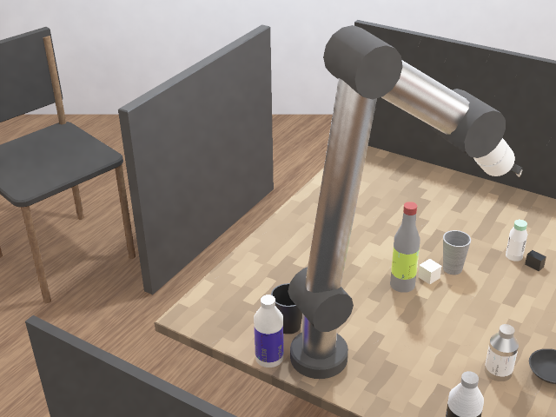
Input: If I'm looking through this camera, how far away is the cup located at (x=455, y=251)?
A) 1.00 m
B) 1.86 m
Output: B
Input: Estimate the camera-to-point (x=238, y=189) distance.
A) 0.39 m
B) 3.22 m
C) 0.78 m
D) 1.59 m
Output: B
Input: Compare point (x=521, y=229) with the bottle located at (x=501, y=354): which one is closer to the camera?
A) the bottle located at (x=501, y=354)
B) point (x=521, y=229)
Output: A
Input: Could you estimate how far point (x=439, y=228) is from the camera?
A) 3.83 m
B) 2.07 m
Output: B
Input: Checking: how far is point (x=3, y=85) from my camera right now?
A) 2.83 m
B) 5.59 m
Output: A
